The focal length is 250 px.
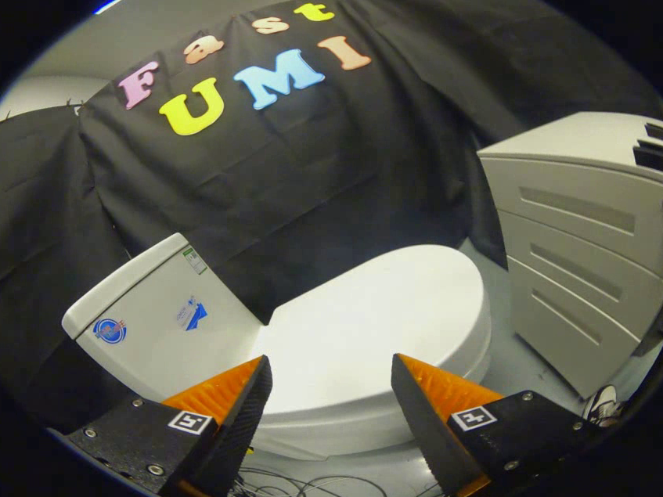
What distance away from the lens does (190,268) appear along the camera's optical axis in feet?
1.62

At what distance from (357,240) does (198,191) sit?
819mm

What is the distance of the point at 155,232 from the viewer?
1.04 meters

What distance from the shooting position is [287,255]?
1197mm

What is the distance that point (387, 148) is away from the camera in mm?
1119

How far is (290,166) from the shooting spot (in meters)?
1.08

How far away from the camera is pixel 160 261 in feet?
1.39

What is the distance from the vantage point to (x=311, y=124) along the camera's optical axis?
103.4 centimetres

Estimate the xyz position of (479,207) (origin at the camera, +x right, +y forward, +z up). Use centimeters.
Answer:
(79.0, 116.6, 25.3)

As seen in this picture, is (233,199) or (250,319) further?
(233,199)

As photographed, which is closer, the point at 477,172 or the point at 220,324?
the point at 220,324

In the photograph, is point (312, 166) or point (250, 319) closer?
point (250, 319)

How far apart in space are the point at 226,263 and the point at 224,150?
61.9 cm

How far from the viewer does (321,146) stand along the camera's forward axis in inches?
42.20

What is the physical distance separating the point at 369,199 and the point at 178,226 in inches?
36.94

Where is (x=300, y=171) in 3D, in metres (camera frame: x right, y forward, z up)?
(-0.139, 1.091, 0.402)

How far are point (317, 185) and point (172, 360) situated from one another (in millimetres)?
996
